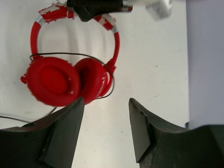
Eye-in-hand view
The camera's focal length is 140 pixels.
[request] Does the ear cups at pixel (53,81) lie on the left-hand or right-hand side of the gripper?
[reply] left
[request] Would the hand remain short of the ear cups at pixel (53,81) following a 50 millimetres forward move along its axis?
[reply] yes
